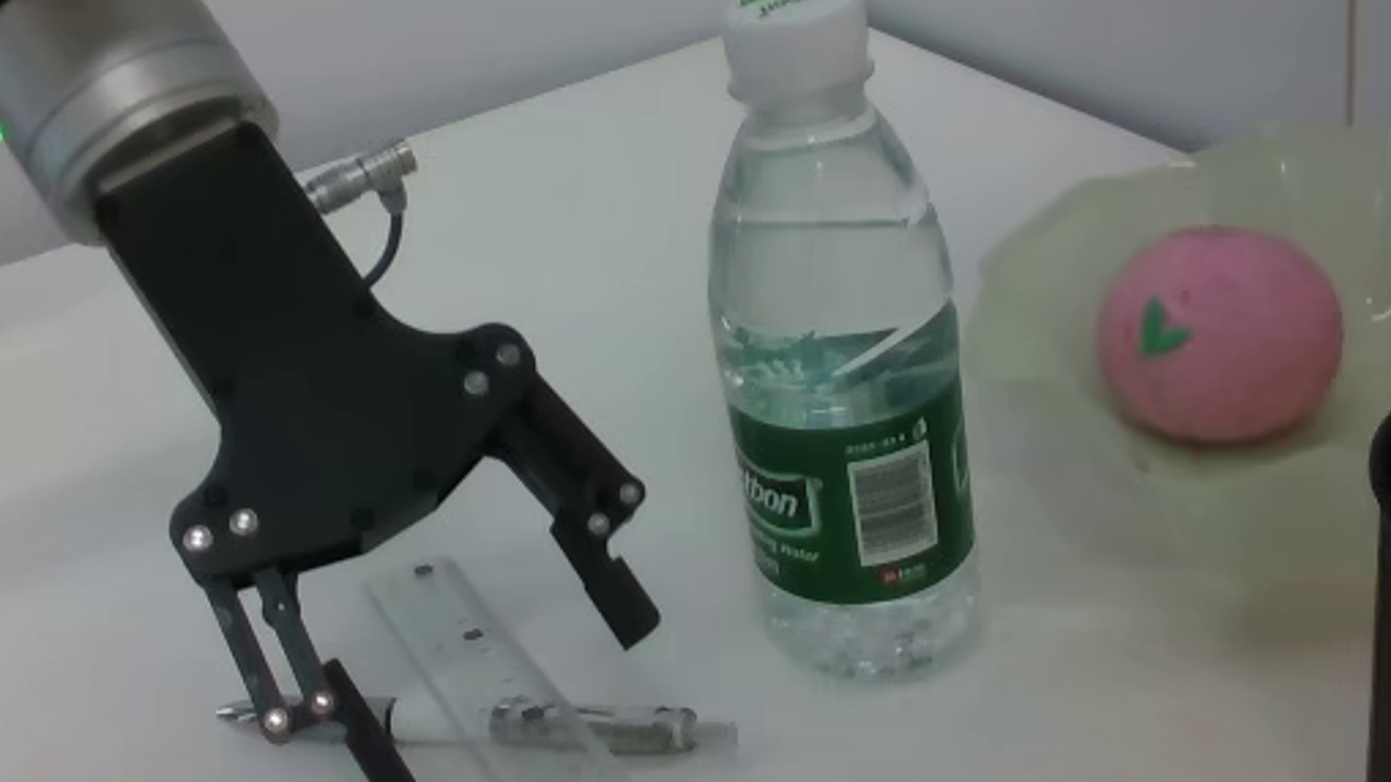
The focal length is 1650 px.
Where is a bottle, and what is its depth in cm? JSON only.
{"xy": [834, 318], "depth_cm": 38.5}
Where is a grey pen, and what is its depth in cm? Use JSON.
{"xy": [638, 734], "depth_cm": 43.1}
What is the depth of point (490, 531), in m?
0.540
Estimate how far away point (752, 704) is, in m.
0.443
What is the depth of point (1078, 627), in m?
0.446
